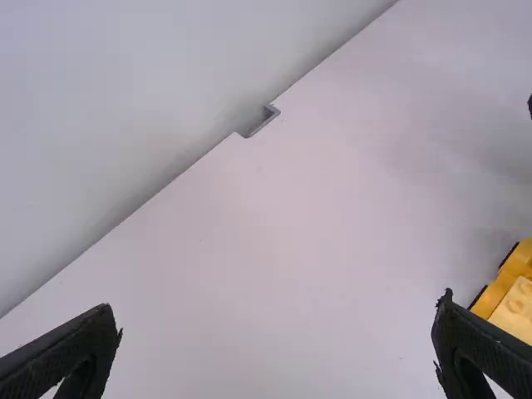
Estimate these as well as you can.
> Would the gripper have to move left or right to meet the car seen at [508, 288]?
right
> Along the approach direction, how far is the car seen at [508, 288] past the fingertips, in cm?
11.8
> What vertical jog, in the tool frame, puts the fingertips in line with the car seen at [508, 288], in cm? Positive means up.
-9.1
